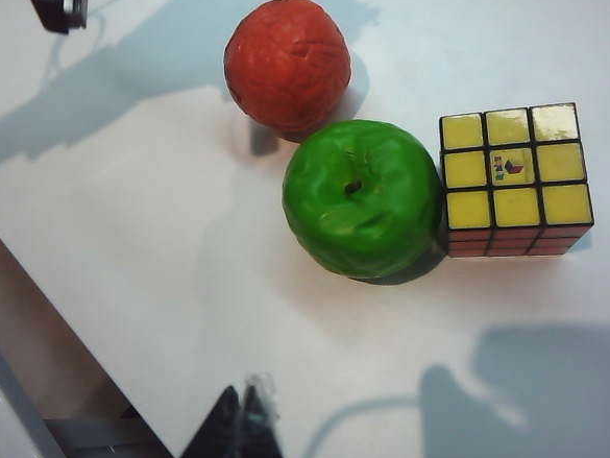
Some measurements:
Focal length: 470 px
Query: If you want to line up with the cube located at column 514, row 174, is it a left or a right move?
A) left B) right
Result: B) right
Query: How far ahead, along the approach direction, is the cube located at column 514, row 174 from the gripper fingers?
A) 26.1 cm B) 12.4 cm
Result: B) 12.4 cm
